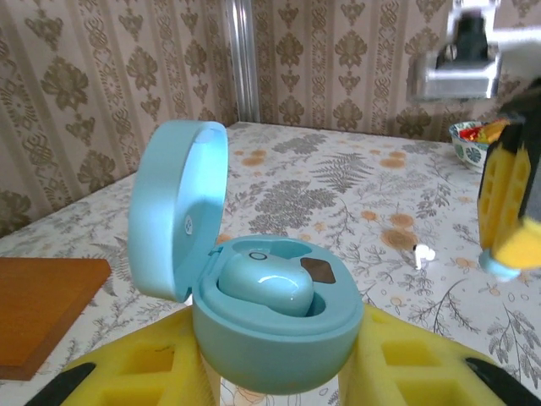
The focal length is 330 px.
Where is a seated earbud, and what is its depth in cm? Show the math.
Pixel: (264, 283)
Endpoints: (225, 265), (313, 294)
Apparent size = sqrt((313 - 225)^2 + (294 - 265)^2) = 93 px
Physical size: about 2.0 cm
Distance from the camera = focal length * physical size / apparent size = 330 * 2.0 / 93 = 7.1 cm
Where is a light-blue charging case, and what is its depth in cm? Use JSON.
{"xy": [279, 334], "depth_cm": 5.9}
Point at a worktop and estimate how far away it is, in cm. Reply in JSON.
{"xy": [372, 182], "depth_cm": 49.1}
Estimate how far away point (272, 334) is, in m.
0.06
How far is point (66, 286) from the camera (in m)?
0.31
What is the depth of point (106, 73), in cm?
51.4
